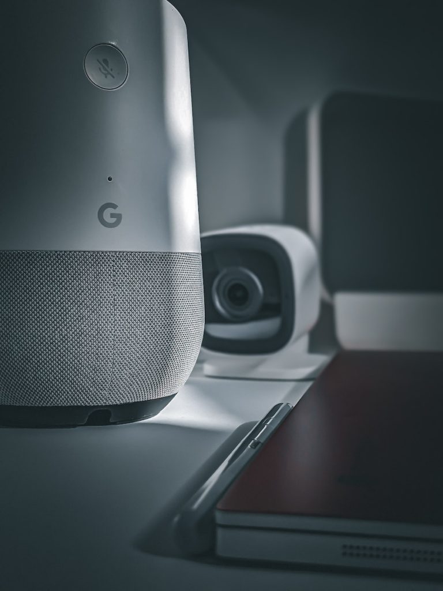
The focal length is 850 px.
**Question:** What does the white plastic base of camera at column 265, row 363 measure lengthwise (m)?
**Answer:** Around 0.056 m.

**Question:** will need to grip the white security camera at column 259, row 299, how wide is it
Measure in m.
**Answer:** Around 0.050 m.

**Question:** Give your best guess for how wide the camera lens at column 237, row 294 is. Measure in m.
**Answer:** Around 0.022 m.

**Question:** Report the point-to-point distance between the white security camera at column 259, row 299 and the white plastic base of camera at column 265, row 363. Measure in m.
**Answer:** Around 0.029 m.

